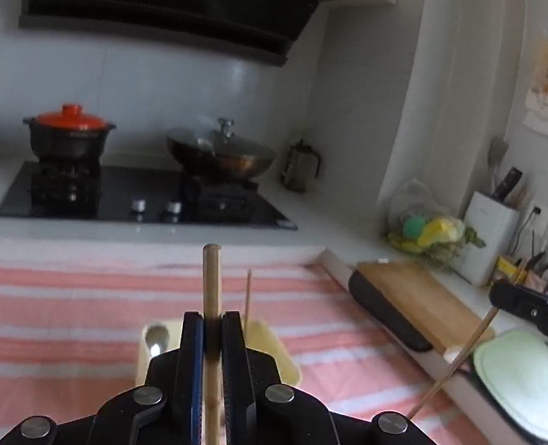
how far the surface at (287, 204) from the surface at (151, 116)
Answer in centimeters. Around 54.1 centimetres
As seen in the photo, which lies farther from the camera: the surface at (128, 372) or the surface at (151, 116)? The surface at (151, 116)
So how far away from us is the surface at (216, 59) in this picture in centimeters? Around 116.3 centimetres
Give me the depth of the surface at (340, 55). Answer in centimeters. Around 122.4 centimetres
Under 35 centimetres from the camera, the surface at (301, 356)? No
From where this photo was taken, how far away is the surface at (384, 89) in centimeters? Around 105.0 centimetres
